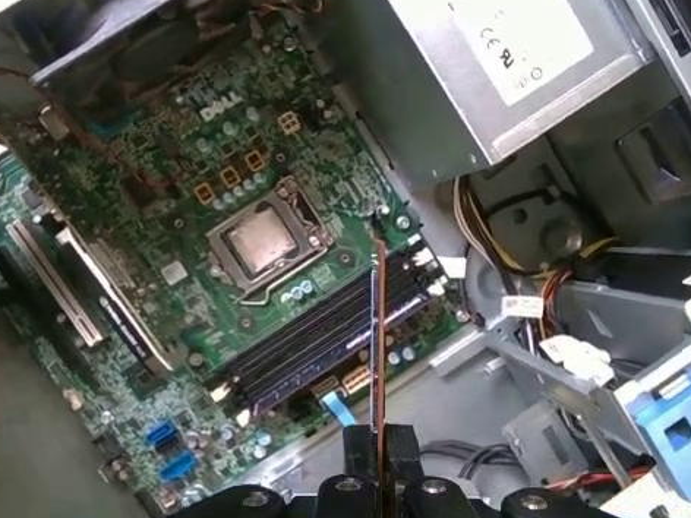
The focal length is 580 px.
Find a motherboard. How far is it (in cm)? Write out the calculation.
Location: (173, 255)
Edges: (35, 356), (367, 149)
Size in pixels = √((367 − 35)² + (356 − 149)²) = 391 px
Actual size ≈ 24.3 cm
Depth = focal length × actual size ÷ size in pixels = 580 × 24.3 ÷ 391 = 36.0 cm
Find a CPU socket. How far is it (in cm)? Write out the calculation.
Location: (277, 234)
Edges: (224, 271), (312, 209)
Size in pixels = √((312 − 224)² + (271 − 209)²) = 108 px
Actual size ≈ 6.6 cm
Depth = focal length × actual size ÷ size in pixels = 580 × 6.6 ÷ 108 = 35.4 cm
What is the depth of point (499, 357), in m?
0.375
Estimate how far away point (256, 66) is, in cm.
35.5
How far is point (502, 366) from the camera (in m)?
0.398
